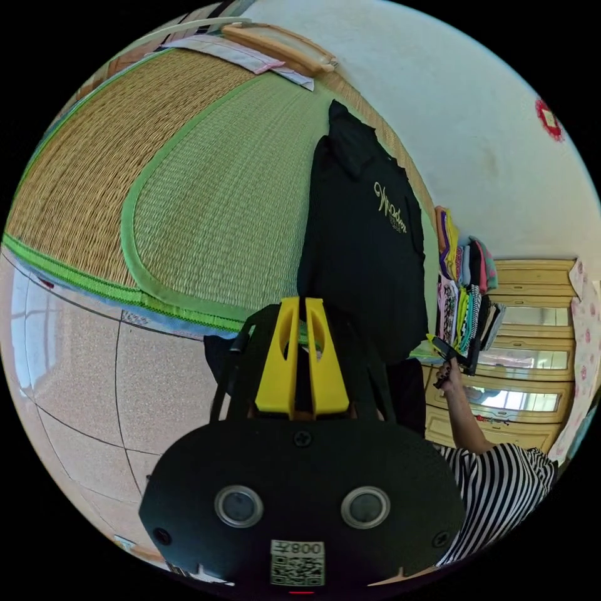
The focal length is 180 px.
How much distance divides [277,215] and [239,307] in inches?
7.45

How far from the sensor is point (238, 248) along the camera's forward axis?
0.27 m

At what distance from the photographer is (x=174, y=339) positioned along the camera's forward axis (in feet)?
2.75

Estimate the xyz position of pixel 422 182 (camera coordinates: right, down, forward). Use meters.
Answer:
(1.071, -1.086, 1.118)

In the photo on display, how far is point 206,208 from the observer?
234mm

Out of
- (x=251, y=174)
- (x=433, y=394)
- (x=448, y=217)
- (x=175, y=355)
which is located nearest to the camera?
(x=251, y=174)

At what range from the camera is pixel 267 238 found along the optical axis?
0.30m

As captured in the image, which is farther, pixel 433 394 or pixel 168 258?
pixel 433 394

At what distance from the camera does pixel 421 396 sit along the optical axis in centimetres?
68.7

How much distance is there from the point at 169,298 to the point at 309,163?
44.2cm

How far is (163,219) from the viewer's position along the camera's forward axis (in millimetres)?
188

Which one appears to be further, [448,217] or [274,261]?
[448,217]

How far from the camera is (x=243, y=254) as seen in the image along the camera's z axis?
27.6 centimetres

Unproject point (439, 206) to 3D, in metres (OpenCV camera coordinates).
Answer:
(1.409, -1.014, 1.315)

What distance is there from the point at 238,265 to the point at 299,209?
189mm

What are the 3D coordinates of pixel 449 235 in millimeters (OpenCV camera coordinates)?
(1401, -665, 1253)

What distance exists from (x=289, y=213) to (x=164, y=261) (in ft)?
0.82

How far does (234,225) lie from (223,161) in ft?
0.45

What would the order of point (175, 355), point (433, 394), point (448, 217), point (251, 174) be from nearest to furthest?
point (251, 174) → point (175, 355) → point (448, 217) → point (433, 394)

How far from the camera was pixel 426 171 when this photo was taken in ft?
3.36

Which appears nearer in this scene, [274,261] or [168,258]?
[168,258]

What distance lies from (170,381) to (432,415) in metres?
3.02

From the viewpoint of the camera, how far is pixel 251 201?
0.28 meters
